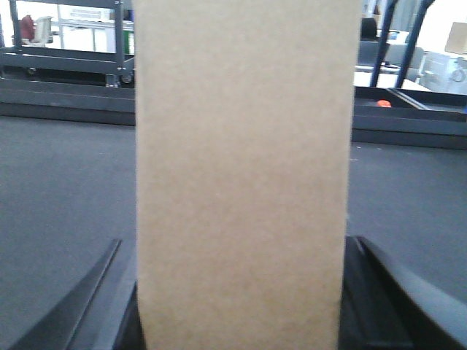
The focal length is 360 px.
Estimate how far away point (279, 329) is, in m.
0.090
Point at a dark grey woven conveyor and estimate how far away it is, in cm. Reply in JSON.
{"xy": [59, 176], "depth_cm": 73.8}
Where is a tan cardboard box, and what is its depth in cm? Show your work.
Location: (241, 146)
Edge pixels: (136, 175), (347, 175)
Apparent size = 347 - 136 = 211 px
Physical size ≈ 5.0 cm
Distance = focal length × physical size / apparent size = 360 × 5.0 / 211 = 8.5 cm
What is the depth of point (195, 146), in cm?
8.6
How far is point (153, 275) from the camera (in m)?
0.088
